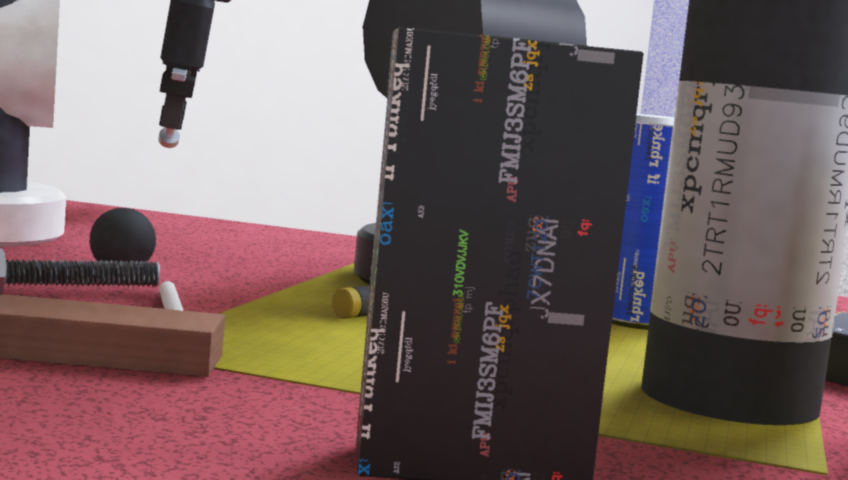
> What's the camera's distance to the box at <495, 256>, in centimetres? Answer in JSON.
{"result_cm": 42.7}
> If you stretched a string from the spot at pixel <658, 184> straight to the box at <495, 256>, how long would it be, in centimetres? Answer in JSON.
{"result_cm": 33.5}
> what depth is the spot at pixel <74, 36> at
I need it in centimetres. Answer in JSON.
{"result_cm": 372.4}
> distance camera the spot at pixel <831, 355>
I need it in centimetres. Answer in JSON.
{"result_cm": 65.6}
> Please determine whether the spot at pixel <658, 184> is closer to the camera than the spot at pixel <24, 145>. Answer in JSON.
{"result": true}
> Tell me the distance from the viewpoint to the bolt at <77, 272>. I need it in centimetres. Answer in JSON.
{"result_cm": 69.5}
